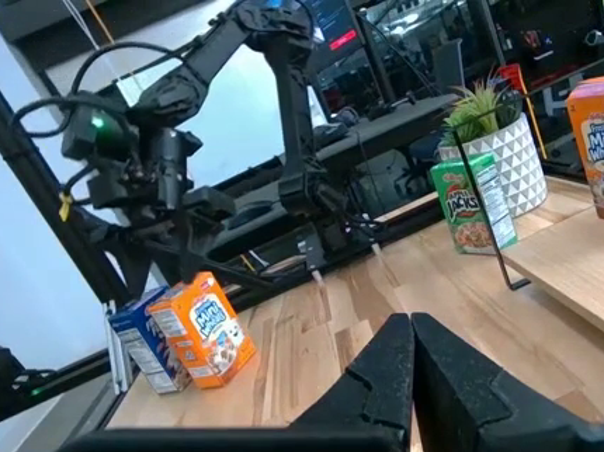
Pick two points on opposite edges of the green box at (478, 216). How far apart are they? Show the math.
Actual span ≈ 12.4 cm
Opposite edges: (460, 159), (490, 252)
Apparent span = √((490 - 460)² + (252 - 159)²) = 98 px
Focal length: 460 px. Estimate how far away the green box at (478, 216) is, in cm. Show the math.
Depth = focal length × actual span / apparent span = 460 × 12.4 / 98 = 58.2 cm
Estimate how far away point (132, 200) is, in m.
0.51
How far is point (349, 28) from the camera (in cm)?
233.6
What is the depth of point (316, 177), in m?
0.72
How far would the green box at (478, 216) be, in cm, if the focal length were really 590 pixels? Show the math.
Depth = focal length × actual span / apparent span = 590 × 12.4 / 98 = 74.7 cm
